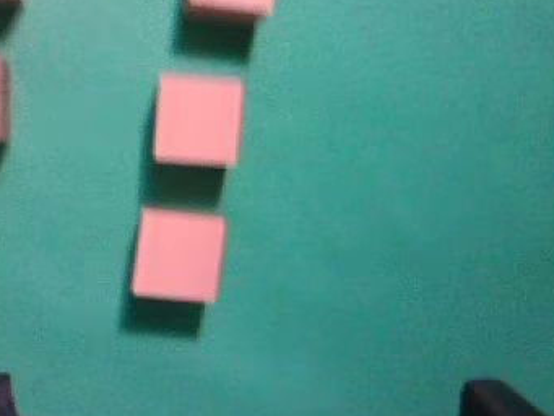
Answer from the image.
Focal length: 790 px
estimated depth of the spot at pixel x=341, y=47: 318 mm.
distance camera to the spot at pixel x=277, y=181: 315 mm.
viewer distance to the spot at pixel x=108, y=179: 301 mm.
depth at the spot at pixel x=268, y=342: 318 mm.
